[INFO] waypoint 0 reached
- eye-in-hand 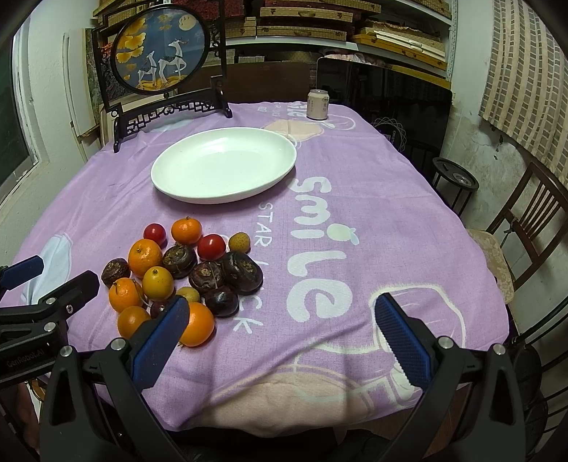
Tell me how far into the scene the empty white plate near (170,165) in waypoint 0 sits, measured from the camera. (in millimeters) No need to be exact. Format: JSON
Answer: {"result_mm": 372}
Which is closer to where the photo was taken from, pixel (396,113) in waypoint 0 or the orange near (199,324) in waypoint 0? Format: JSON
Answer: {"result": "orange near (199,324) in waypoint 0"}
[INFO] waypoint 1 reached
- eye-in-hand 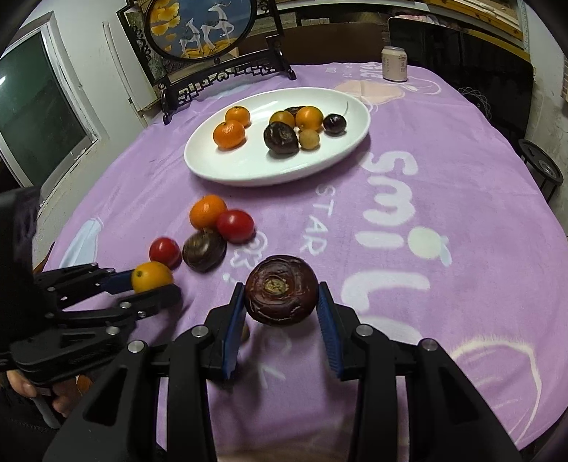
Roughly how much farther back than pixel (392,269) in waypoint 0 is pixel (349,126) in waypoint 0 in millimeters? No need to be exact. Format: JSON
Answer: {"result_mm": 323}
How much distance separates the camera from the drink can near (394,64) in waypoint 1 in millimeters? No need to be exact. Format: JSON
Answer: {"result_mm": 369}
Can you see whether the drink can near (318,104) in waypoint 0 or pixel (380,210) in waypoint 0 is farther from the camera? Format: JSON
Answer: {"result": "drink can near (318,104) in waypoint 0"}
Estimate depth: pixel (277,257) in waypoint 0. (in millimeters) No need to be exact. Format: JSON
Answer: {"result_mm": 251}
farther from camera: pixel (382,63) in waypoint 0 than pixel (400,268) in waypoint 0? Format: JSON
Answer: {"result": true}
